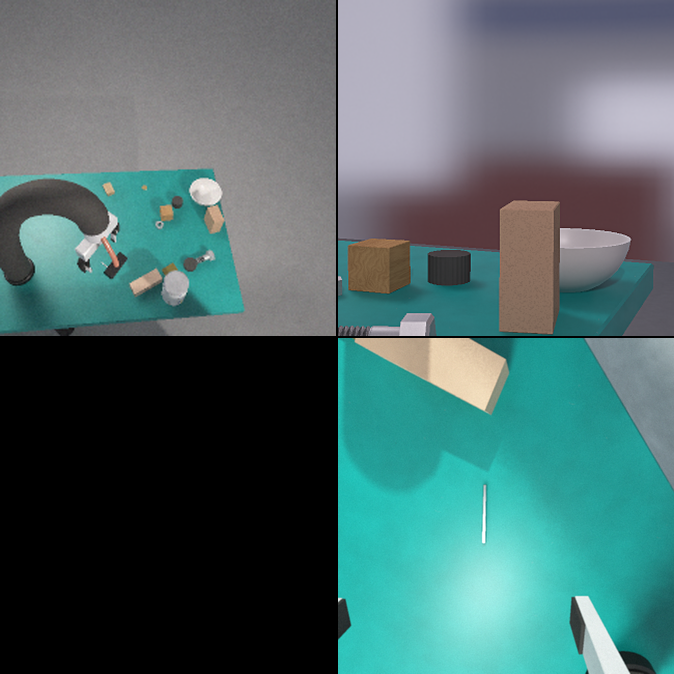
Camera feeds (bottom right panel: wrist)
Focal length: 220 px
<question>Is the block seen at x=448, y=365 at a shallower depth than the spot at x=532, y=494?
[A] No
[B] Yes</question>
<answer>[B]</answer>
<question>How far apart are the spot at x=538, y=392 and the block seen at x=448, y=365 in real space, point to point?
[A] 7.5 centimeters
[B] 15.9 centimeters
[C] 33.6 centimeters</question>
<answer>[A]</answer>
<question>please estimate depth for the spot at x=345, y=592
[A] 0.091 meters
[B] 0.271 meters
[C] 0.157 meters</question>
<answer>[B]</answer>
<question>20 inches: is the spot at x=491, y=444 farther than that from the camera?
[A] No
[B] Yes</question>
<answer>[A]</answer>
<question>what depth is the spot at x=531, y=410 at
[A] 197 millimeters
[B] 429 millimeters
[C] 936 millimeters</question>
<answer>[A]</answer>
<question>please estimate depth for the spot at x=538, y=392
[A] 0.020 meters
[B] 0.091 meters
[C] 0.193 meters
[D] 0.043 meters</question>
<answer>[C]</answer>
